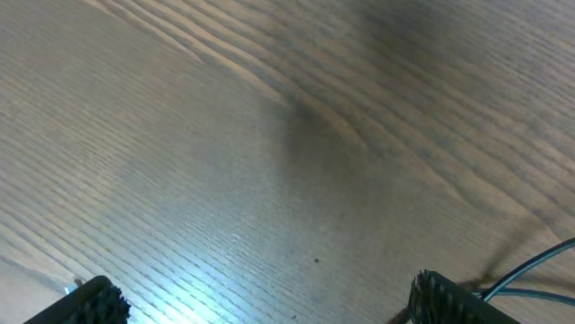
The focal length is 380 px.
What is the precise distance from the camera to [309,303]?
0.258 metres

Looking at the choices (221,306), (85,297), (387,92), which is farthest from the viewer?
(387,92)

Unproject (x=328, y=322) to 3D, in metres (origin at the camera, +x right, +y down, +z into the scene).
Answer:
(0.027, 0.107, 0.257)

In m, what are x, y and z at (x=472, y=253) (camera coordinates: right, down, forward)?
(0.125, 0.062, 0.266)

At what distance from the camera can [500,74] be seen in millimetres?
282

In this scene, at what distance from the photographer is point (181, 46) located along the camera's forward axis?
0.277m

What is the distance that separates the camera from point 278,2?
28.3 cm

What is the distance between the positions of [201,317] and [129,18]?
8.75 inches

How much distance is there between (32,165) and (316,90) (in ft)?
0.697

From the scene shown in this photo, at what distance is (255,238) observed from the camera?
0.262m

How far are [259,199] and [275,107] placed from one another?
6.6 cm

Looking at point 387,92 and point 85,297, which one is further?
point 387,92

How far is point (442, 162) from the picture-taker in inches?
10.74

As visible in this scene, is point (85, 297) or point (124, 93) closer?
point (85, 297)

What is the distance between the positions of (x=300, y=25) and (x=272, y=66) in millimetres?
38

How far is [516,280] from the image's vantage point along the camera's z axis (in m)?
0.265

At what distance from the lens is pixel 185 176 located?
26.6 cm

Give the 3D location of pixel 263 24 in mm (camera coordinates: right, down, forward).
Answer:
(-18, -101, 281)

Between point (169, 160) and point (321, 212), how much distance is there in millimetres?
113

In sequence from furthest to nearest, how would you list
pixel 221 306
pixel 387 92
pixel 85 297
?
pixel 387 92
pixel 221 306
pixel 85 297

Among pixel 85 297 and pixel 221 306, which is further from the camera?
pixel 221 306

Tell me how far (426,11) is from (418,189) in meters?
0.131

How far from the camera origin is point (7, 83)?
27.0 cm
